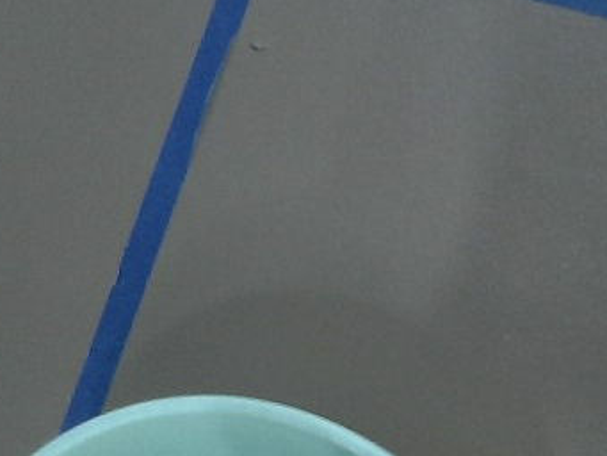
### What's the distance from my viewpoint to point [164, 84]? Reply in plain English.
236 mm or so.

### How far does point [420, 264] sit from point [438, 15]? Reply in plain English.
approx 65 mm

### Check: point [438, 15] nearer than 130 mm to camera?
no

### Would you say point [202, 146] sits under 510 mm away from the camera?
yes

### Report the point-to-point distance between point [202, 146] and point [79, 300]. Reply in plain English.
roughly 55 mm

